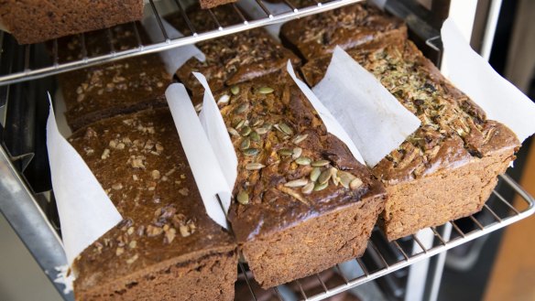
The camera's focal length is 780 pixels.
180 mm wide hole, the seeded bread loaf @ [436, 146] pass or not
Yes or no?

yes

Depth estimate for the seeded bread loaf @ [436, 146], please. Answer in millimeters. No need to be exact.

617 mm

